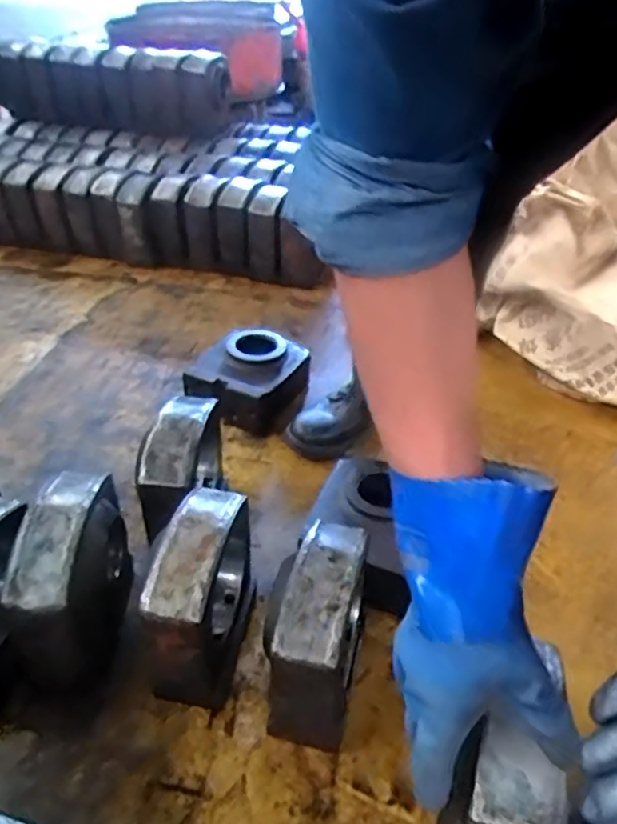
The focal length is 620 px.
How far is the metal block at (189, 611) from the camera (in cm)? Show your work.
Opposite edges: (220, 490), (173, 701)
Real size: about 22.4 cm
Size in pixels = sqrt((220 - 173)^2 + (701 - 490)^2) = 216 px
Distance = focal length * real size / size in pixels = 620 * 22.4 / 216 = 64.3 cm
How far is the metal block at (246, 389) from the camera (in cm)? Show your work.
Opposite edges: (208, 348), (290, 404)
Real size: about 16.6 cm
Size in pixels = sqrt((290 - 208)^2 + (404 - 348)^2) = 99 px
Distance = focal length * real size / size in pixels = 620 * 16.6 / 99 = 104.0 cm
